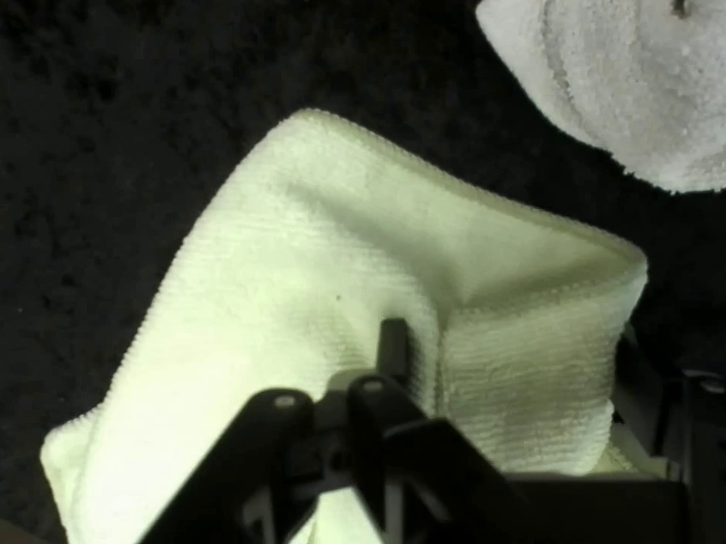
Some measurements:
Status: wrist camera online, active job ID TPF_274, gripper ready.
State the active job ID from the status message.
TPF_274
How far away does the spot at (x=648, y=452) sit from the point where this was shot? In centimetres, please. Tell me briefly.
The depth is 13.0 cm.
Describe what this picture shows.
A black robotic gripper is at a pale yellow-green cloth on a dark surface, with part of a whitish cloth in the top right corner.
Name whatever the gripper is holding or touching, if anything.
A pale yellow-green cloth
I need to know: is the white cloth at (x=690, y=95) nearer the camera than the spot at (x=600, y=452) is? Answer yes or no.
Yes
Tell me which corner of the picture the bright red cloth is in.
The cloth in the corner isn't bright red; it is whitish and sits in the top right.
